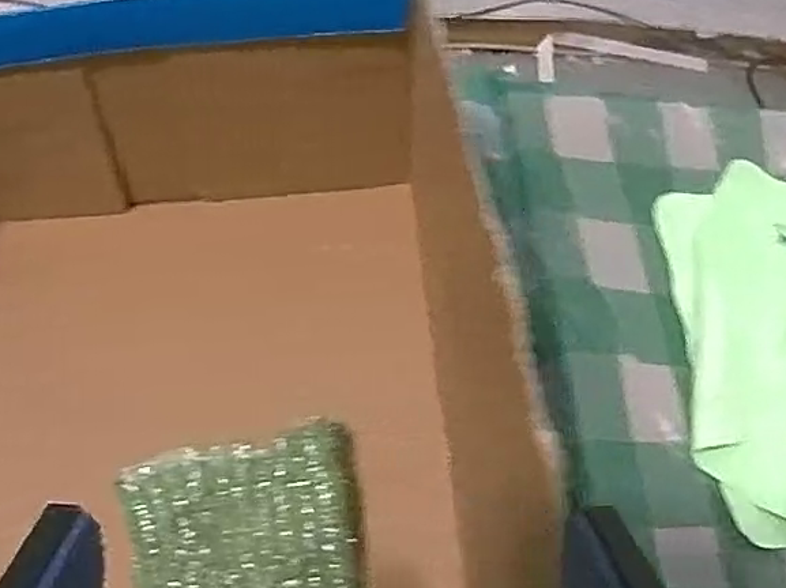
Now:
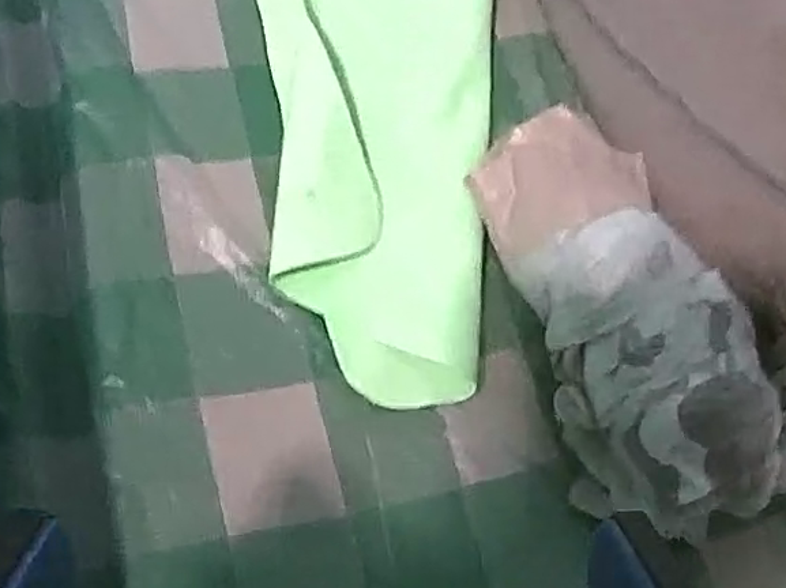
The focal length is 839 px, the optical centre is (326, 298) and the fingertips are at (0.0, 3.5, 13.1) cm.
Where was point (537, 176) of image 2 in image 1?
out of view
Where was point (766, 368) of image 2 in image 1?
out of view
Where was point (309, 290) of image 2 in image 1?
[713, 463]
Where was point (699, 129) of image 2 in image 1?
out of view
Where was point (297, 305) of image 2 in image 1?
[705, 472]
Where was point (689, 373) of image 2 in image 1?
out of view
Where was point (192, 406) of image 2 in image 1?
[650, 532]
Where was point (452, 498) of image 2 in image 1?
out of view
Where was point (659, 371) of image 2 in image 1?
out of view
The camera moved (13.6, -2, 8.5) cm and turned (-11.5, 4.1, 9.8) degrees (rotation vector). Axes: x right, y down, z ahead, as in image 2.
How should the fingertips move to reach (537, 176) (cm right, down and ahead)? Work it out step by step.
Same point in image 1: out of view, so can't triangulate
Estimated depth: about 22.3 cm
Right of the camera: about 5.8 cm
Down from the camera: about -3.4 cm
Offset = (right, down, depth) - fingertips = (5.8, -3.4, 22.3) - (0.0, 3.5, 13.1) = (5.8, -6.9, 9.2) cm
Between the fingers? no
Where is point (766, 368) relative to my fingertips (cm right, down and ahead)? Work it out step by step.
Same point in image 1: out of view, so can't triangulate
Estimated depth: about 20.8 cm
Right of the camera: about 12.1 cm
Down from the camera: about 1.9 cm
Offset = (right, down, depth) - fingertips = (12.1, 1.9, 20.8) - (0.0, 3.5, 13.1) = (12.1, -1.6, 7.7) cm
Between the fingers? no
